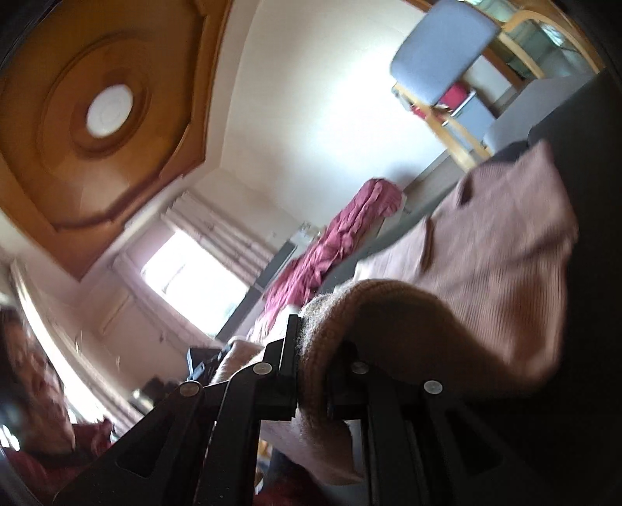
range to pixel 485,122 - 1.31 m
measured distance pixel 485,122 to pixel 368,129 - 1.35 m
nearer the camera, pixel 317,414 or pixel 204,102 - pixel 317,414
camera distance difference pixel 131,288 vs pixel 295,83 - 0.45 m
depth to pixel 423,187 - 2.26 m
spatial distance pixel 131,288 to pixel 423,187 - 3.94 m
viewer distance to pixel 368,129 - 2.35 m
